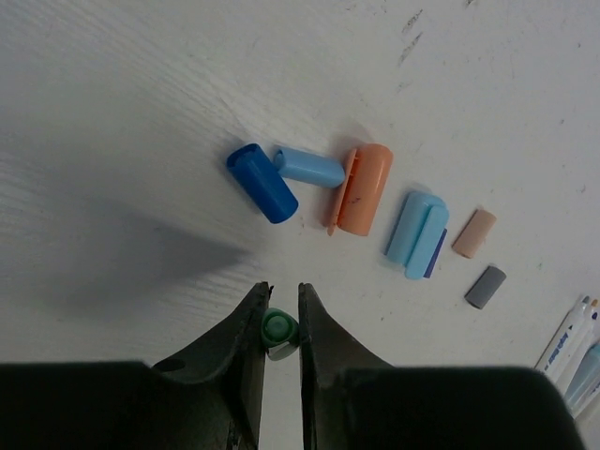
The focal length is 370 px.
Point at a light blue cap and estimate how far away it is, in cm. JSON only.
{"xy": [301, 166], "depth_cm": 14.9}
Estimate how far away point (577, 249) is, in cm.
31.0
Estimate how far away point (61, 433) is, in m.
0.029
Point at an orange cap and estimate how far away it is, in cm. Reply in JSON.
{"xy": [369, 161], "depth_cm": 15.6}
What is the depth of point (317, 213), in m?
0.172
